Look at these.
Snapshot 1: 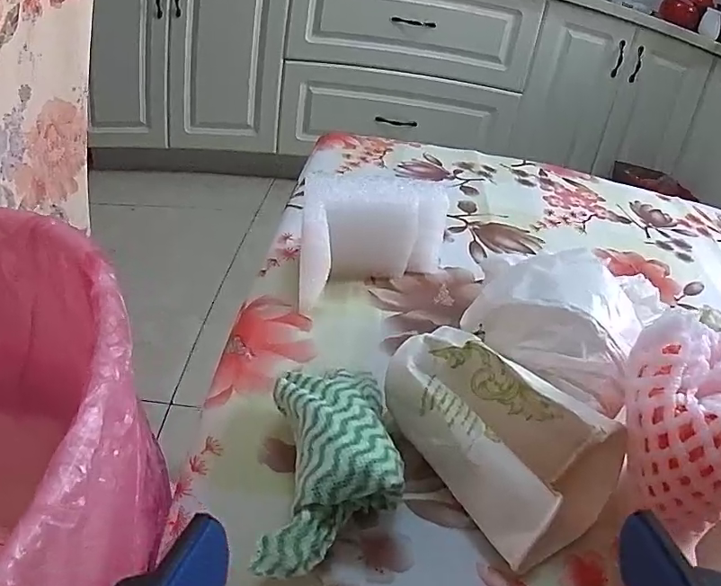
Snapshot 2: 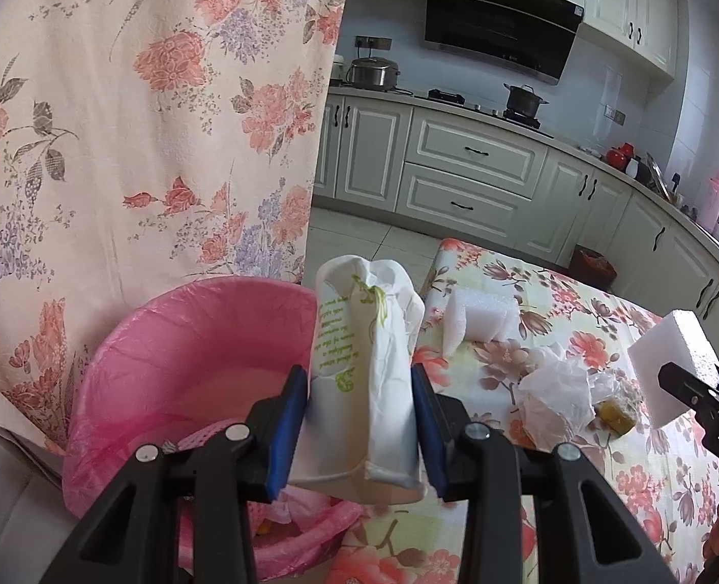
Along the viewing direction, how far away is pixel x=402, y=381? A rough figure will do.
Pixel x=402, y=381 sits about 10 centimetres away.
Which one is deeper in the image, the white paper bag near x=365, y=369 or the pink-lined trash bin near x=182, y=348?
The pink-lined trash bin, it's more distant.
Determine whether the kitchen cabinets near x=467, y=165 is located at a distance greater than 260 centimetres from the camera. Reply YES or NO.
NO
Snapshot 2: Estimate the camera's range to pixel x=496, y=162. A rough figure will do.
Roughly 143 centimetres from the viewpoint.
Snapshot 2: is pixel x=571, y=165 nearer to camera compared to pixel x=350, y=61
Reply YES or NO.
YES
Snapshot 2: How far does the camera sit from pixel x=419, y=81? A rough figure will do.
It's 172 centimetres away.
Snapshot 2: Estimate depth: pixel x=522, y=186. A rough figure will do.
Approximately 145 centimetres.
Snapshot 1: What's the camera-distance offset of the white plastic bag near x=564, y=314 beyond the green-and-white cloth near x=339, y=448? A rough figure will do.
Looks like 3 centimetres.
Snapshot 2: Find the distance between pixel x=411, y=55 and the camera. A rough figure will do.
Roughly 163 centimetres from the viewpoint.
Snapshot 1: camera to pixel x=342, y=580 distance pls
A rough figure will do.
Close to 18 centimetres.
